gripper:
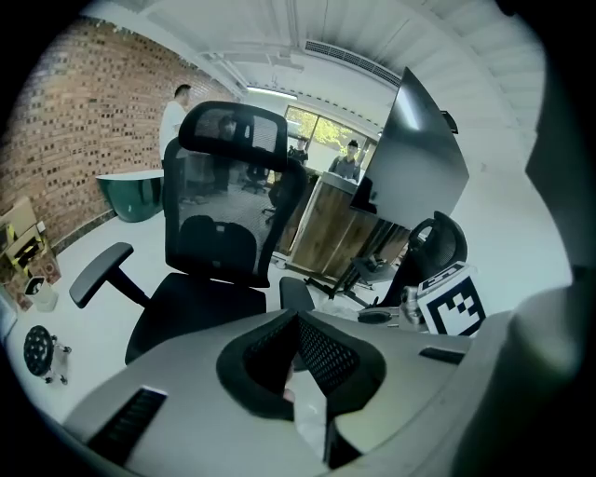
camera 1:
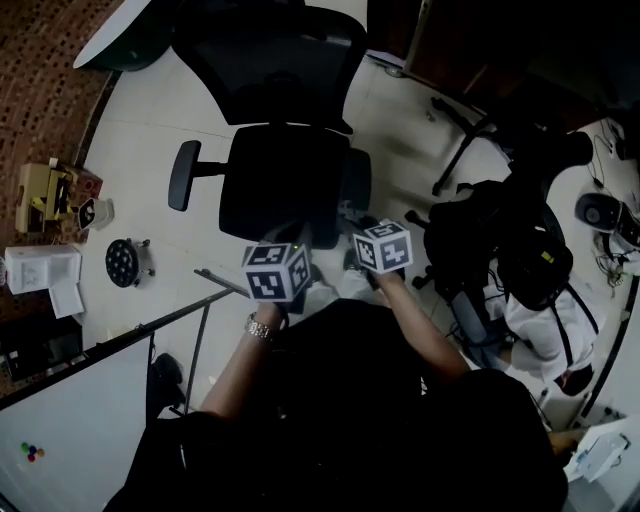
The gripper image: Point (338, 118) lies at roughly 2.67 m from the camera.
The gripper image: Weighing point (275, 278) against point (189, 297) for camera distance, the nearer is point (189, 297).
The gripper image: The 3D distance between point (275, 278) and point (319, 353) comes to 1.53 m.
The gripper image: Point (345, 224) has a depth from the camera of 1.28 m.
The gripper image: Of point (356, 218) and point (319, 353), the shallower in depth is point (319, 353).
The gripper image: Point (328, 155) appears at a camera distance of 3.07 m.
